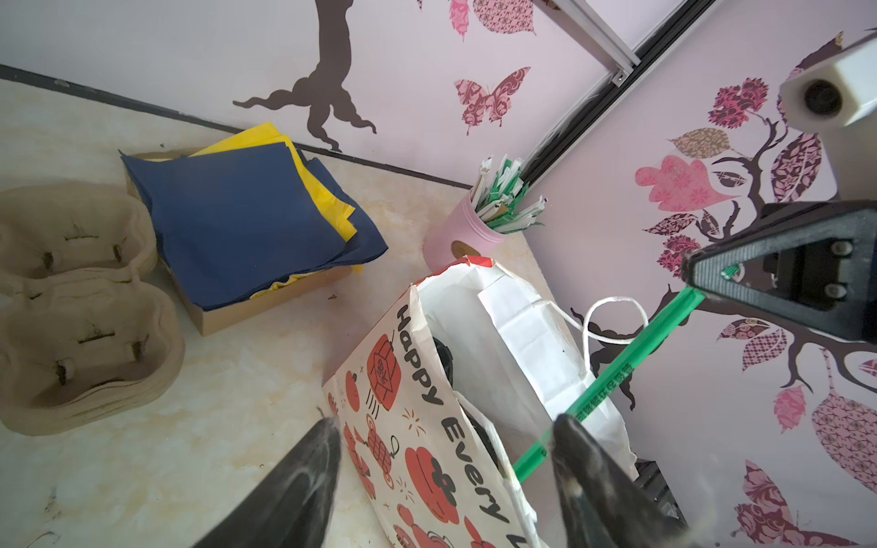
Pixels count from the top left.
How far ahead along the tool axis is the blue cloth seen at <242, 227> from the TCP?
A. 0.61 m B. 0.31 m
-> B
what sideways move puts the gripper in line with the blue cloth seen at <242, 227>?
A. left by 0.25 m B. right by 0.25 m
-> A
Forward distance along the tool axis, fingertips to the gift bag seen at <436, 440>?
A. 0.07 m B. 0.03 m
-> A
